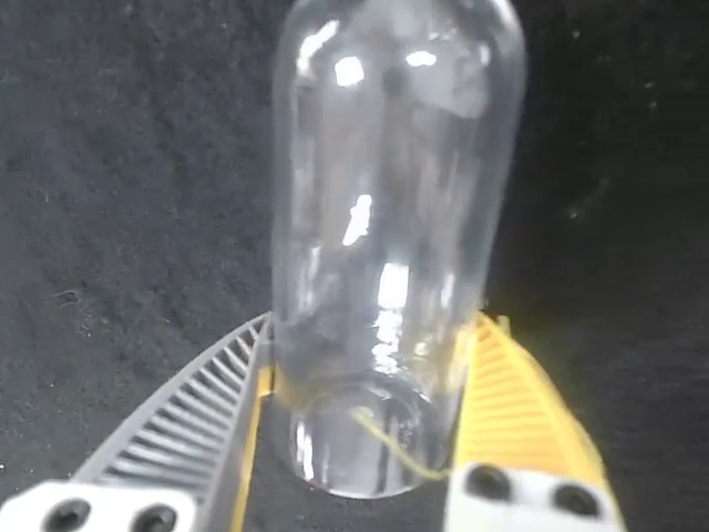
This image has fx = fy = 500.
camera to the spot at pixel (67,282) distance pls
(in cm)
Answer: The spot at pixel (67,282) appears at a camera distance of 17.6cm.
Is the distance from the camera to the spot at pixel (164,477) greater than the distance to the spot at pixel (52,275)? Return a boolean.
Answer: false
Quick one: depth of the spot at pixel (211,54) (cm)?
Answer: The depth of the spot at pixel (211,54) is 12.6cm.
what's the gap in depth from the spot at pixel (581,327) to the spot at pixel (237,234)
(in cm)
Answer: Compared with the spot at pixel (581,327), the spot at pixel (237,234) is farther from the lens by 2.6cm.
depth from camera for the spot at pixel (599,60)
(in cm)
Answer: The camera sees the spot at pixel (599,60) at a depth of 9.8cm.
